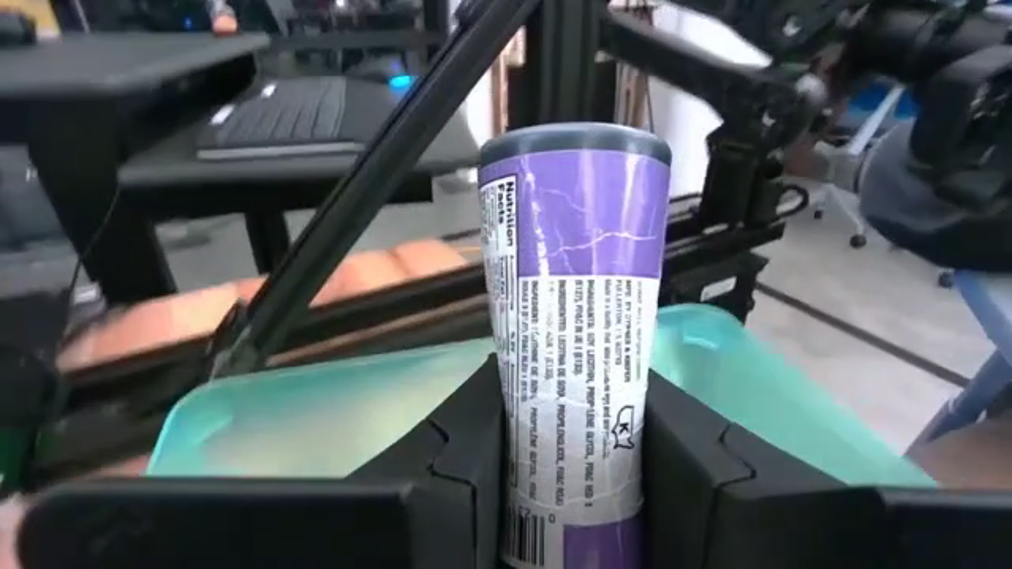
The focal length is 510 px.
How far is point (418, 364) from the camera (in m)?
0.25
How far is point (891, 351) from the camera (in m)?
1.71
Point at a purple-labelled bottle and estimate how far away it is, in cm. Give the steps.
Position in the image: (573, 316)
Edge pixels: (497, 346), (652, 346)
Size in the image = 652 − 497 = 155 px
Physical size ≈ 2.4 cm
Distance = focal length × physical size / size in the image = 510 × 2.4 / 155 = 7.9 cm
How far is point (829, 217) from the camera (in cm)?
278.3
